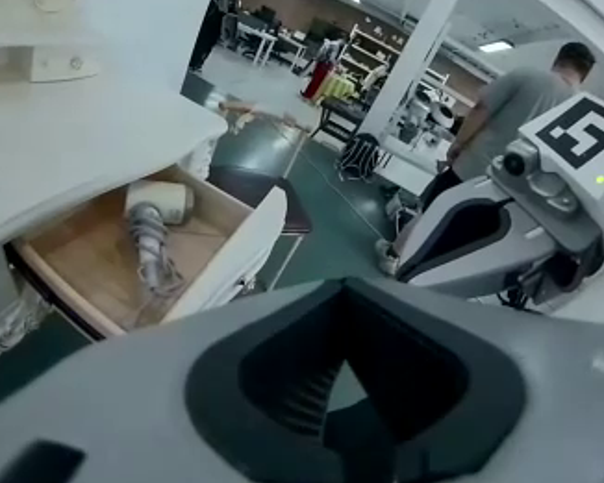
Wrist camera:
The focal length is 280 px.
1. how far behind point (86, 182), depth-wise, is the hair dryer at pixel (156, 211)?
About 94 millimeters.
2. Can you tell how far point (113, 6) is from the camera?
I'd say 523 millimeters.
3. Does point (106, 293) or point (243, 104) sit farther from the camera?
Point (243, 104) is the farther one.
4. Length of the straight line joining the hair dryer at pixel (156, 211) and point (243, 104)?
The distance is about 731 millimeters.
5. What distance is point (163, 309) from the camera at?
I'd say 412 millimeters.
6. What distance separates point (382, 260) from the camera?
Approximately 2130 millimeters.
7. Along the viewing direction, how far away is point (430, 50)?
Roughly 2194 millimeters from the viewpoint.
